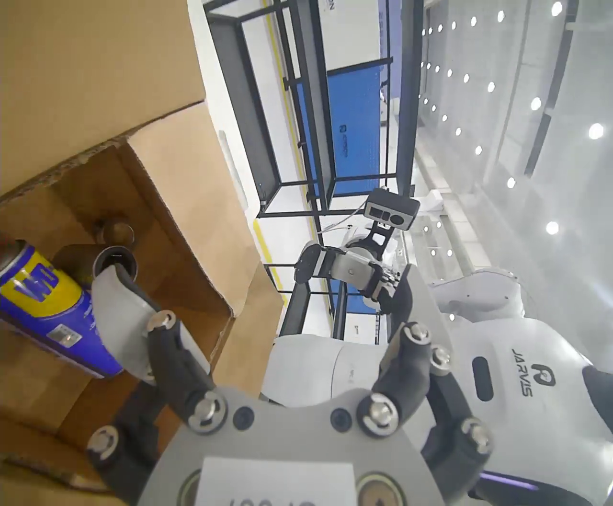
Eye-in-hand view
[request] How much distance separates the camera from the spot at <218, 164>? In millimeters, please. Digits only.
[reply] 260
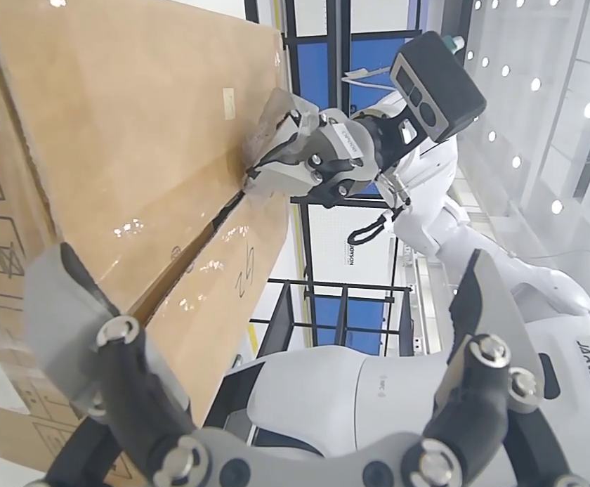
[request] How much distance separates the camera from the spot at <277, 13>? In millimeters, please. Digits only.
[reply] 2604
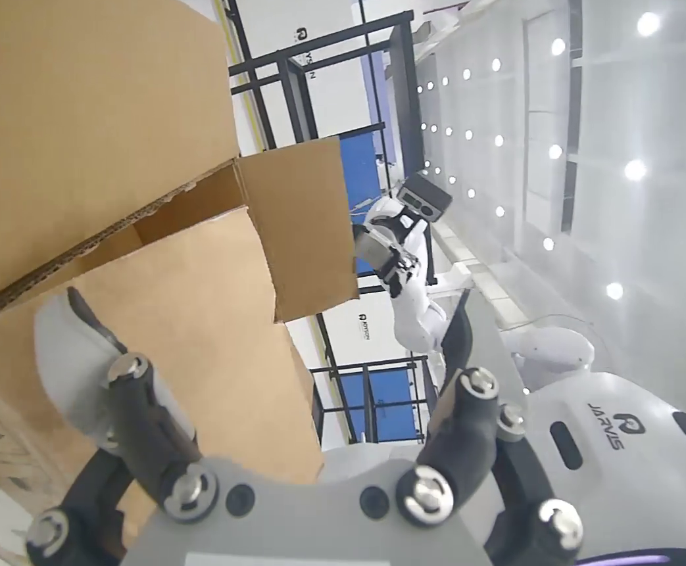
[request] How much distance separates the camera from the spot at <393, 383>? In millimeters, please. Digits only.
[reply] 3536
